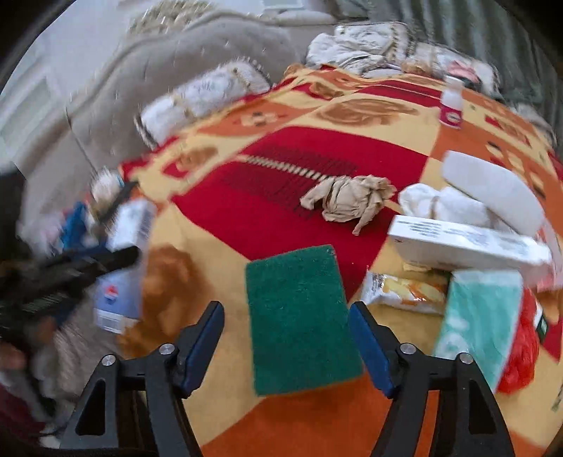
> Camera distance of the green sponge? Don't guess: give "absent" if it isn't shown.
Approx. 123 millimeters
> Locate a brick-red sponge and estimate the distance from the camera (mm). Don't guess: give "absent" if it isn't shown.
absent
